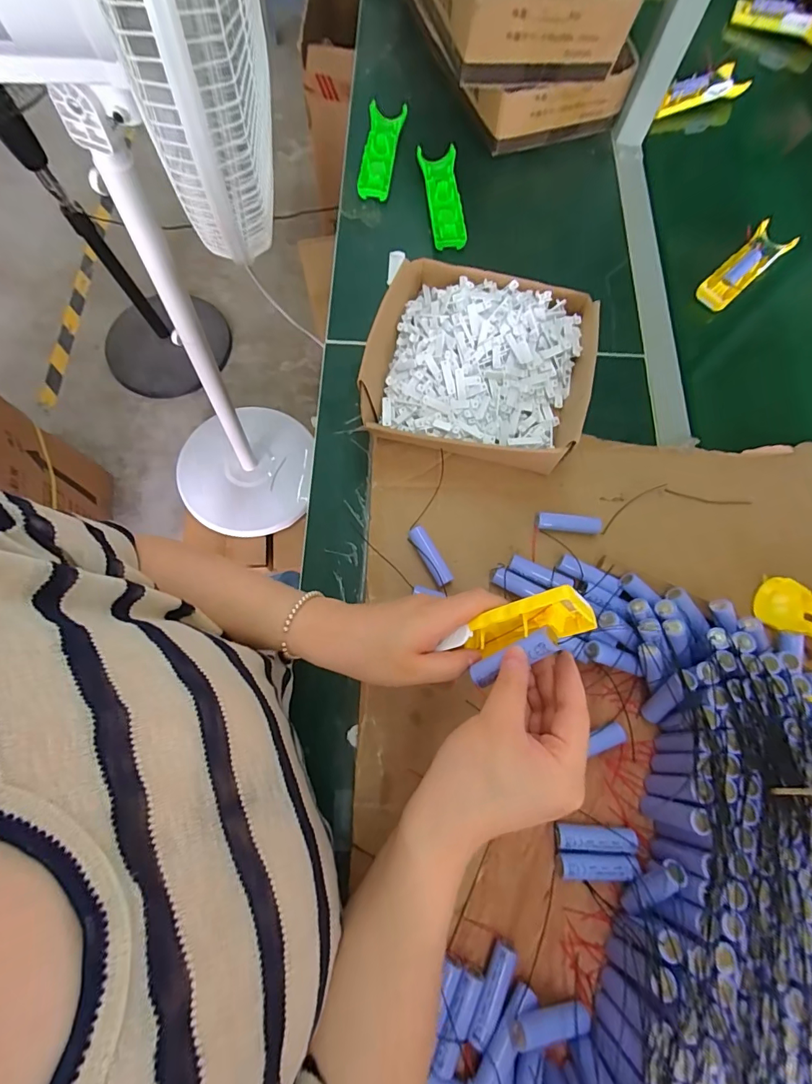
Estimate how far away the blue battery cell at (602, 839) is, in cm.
38.3
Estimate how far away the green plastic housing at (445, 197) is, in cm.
61.8
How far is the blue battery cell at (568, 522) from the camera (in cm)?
47.5
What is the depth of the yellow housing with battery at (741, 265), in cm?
60.3
